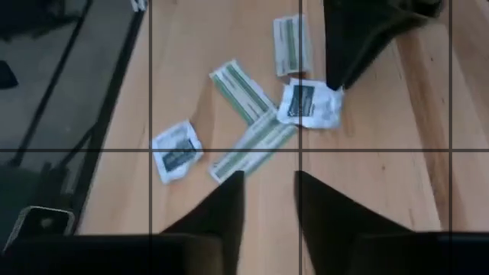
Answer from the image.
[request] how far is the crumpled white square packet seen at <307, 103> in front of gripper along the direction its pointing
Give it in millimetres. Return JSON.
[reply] {"value_mm": 136}
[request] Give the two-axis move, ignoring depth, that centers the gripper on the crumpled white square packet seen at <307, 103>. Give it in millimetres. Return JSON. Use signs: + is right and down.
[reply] {"right_mm": 44, "down_mm": -4}
